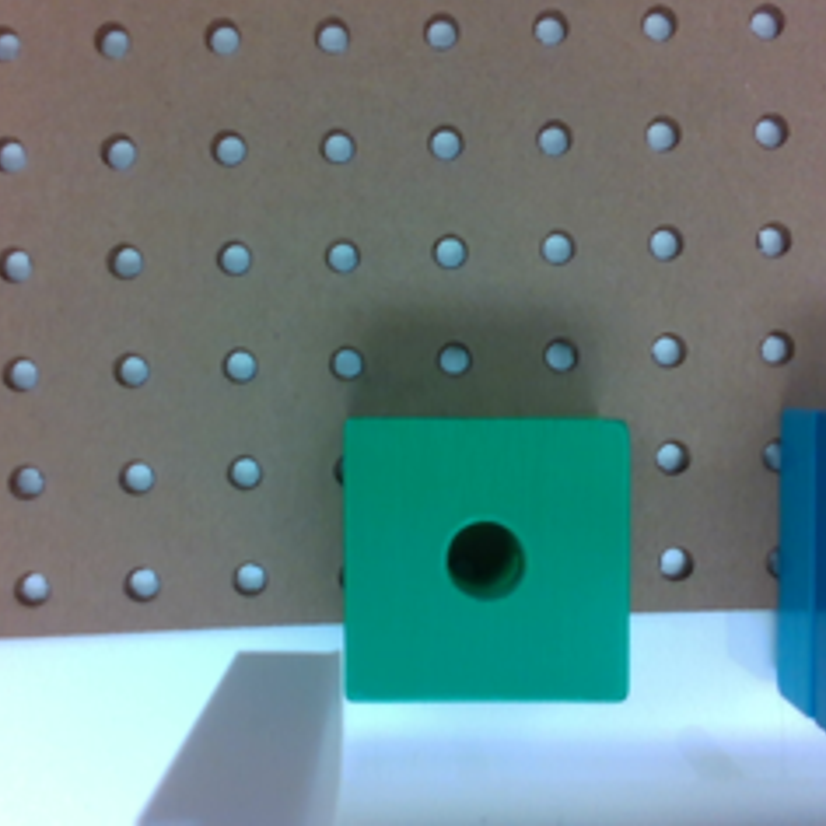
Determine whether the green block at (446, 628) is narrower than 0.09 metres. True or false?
true
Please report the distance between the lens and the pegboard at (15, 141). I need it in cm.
roughly 24.3 centimetres
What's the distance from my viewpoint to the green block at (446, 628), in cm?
roughly 21.7 centimetres
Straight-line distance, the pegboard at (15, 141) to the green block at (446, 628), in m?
roughly 0.144 metres
